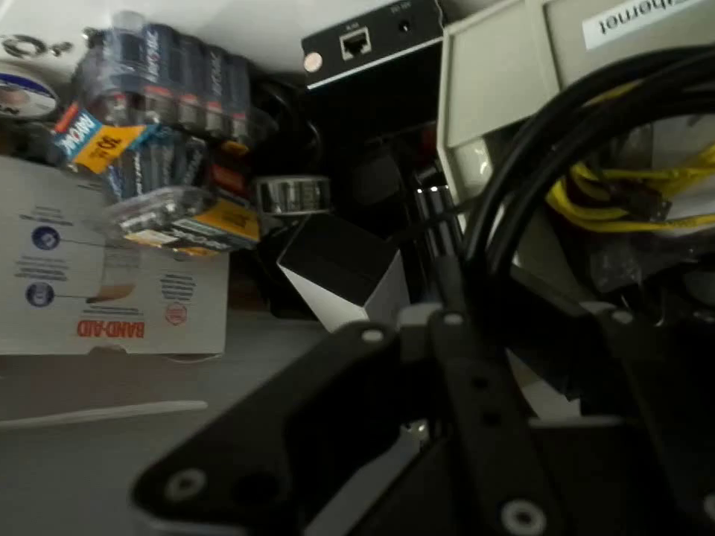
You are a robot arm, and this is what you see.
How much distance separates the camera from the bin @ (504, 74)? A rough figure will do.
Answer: ~30 cm
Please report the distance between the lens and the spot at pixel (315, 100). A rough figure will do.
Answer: ~35 cm
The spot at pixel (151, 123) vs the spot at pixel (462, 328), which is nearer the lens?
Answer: The spot at pixel (462, 328)
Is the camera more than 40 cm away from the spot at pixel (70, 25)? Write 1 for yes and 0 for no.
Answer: 0
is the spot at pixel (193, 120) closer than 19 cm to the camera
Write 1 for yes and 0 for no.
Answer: 0
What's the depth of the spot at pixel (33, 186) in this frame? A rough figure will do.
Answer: ~32 cm
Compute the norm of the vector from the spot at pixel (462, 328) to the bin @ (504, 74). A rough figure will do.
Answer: ~23 cm
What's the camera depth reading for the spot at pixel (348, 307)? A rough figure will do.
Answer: ~33 cm
